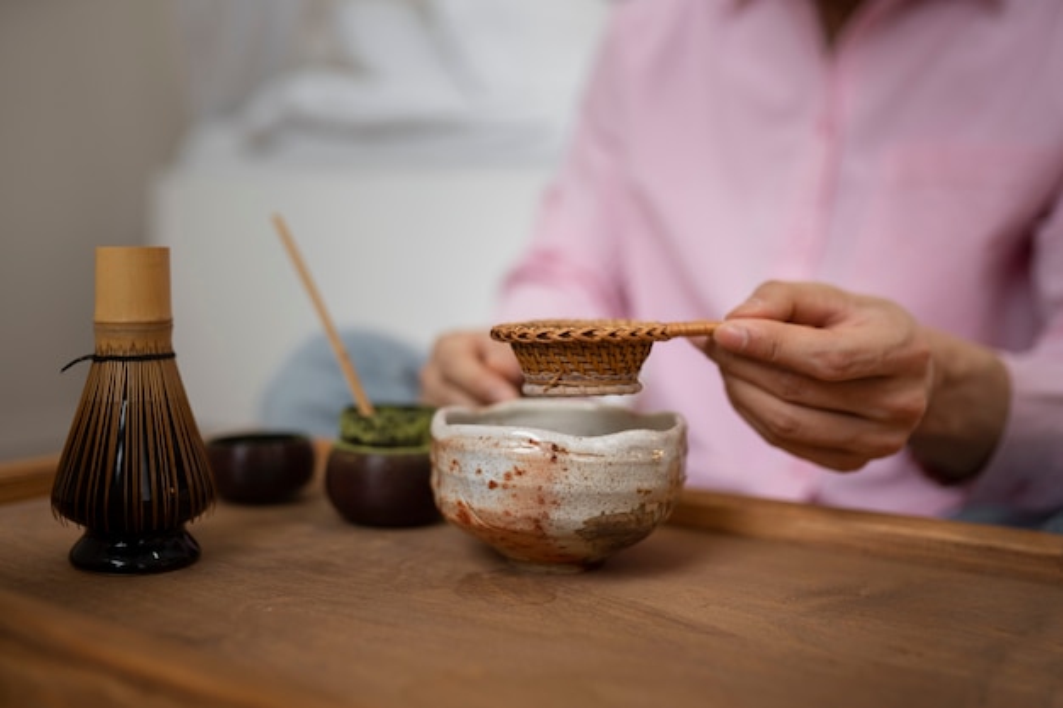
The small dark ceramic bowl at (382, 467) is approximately 6.4 centimeters in width.
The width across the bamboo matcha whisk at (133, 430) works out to 5.9 centimeters.
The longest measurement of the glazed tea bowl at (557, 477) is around 11.7 centimeters.
